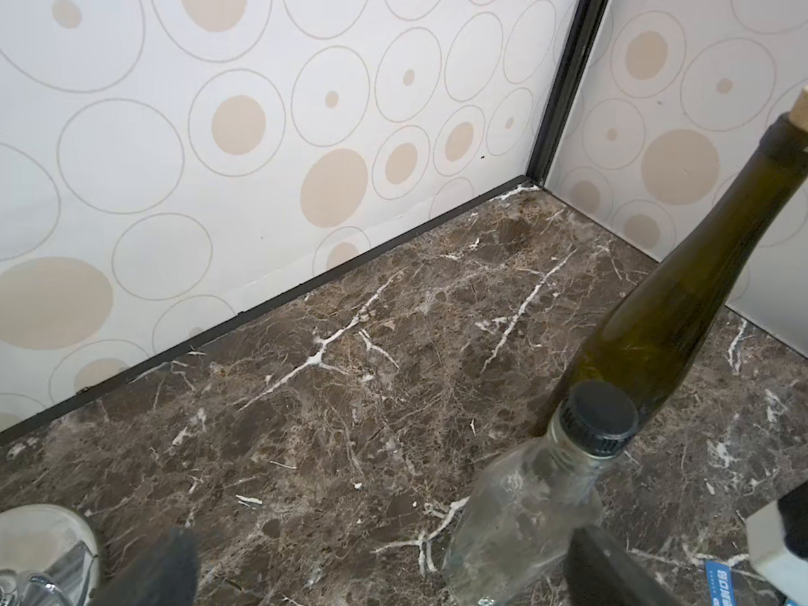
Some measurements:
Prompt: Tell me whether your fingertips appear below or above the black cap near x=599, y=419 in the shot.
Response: The fingertips appear below the black cap near x=599, y=419 in the shot.

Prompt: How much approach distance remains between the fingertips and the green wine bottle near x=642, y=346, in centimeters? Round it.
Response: The gripper's remaining advance to be level with the green wine bottle near x=642, y=346 is 21 cm.

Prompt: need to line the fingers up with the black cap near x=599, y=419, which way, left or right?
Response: With respect to the fingers, the black cap near x=599, y=419 is located on the right.

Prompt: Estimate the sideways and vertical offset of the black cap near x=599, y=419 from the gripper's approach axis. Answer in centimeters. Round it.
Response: Aligning the claw with the black cap near x=599, y=419 in the tool frame takes 9 cm to the right and 3 cm down.

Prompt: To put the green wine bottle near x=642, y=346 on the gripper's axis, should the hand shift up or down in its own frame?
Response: In the tool frame, pointing straight at the green wine bottle near x=642, y=346 requires the gripper to move down.

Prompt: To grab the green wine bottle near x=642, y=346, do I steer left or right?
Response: The green wine bottle near x=642, y=346 lies to the gripper's right.

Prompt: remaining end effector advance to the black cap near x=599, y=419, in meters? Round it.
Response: Moving straight along its axis, the tool tip reaches the level of the black cap near x=599, y=419 after 0.07 m.

